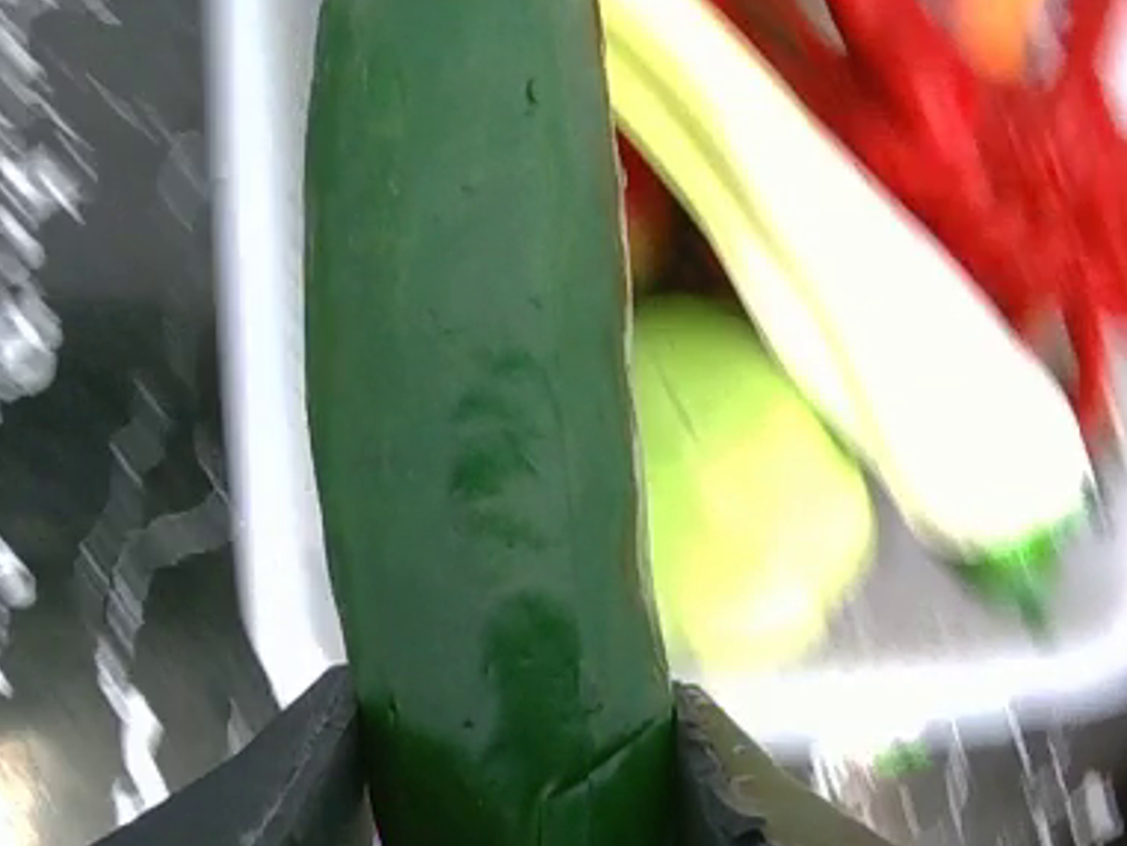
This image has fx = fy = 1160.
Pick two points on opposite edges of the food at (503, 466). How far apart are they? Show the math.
Physical size ≈ 3.3 cm
Edges: (322, 485), (634, 453)
Size in the image = √((634 - 322)² + (485 - 453)²) = 314 px
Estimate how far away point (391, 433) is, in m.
0.114
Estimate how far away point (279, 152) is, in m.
0.283
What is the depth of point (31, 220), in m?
0.366
